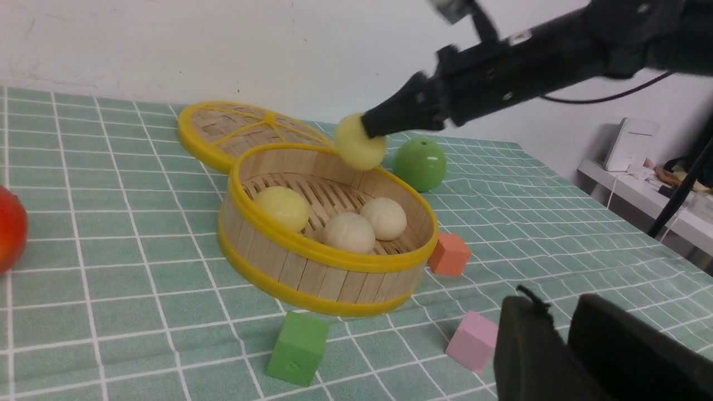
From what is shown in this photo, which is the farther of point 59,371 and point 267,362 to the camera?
point 267,362

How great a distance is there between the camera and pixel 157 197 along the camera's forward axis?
0.509m

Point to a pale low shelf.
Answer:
(657, 209)

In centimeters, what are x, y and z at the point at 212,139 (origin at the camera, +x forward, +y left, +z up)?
(62.6, 18.1, 8.4)

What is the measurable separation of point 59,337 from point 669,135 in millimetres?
1747

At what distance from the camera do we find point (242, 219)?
438 mm

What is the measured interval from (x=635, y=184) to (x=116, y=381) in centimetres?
142.0

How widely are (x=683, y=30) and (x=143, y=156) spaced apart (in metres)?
0.530

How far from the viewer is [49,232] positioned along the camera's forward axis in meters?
0.411

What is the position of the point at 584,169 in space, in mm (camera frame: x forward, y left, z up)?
(1443, -645, 108)

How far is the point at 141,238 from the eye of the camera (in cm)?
44.5

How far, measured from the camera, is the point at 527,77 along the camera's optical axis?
1.400 ft

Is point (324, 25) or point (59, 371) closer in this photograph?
point (59, 371)

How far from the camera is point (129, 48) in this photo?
66.7 centimetres

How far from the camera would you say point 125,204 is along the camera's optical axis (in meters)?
0.479

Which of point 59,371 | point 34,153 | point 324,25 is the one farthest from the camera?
point 324,25

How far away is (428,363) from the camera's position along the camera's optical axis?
43.2 centimetres

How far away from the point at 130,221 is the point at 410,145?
416 mm
